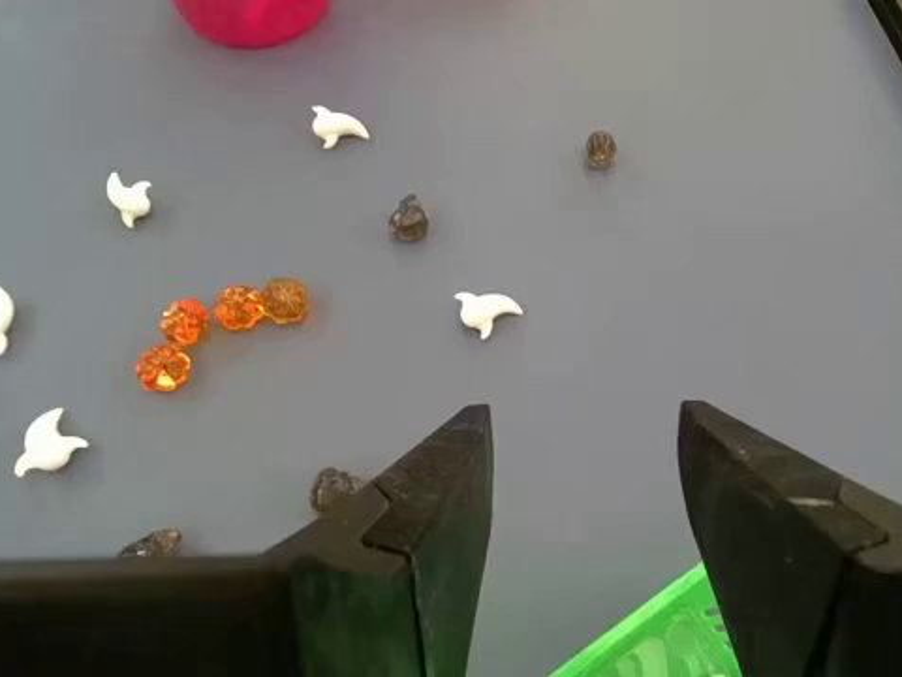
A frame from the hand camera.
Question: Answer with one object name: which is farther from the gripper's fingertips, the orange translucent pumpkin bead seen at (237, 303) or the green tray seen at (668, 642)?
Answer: The orange translucent pumpkin bead

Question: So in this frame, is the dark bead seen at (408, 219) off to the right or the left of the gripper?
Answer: Left

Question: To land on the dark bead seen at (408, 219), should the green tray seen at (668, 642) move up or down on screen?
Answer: Up

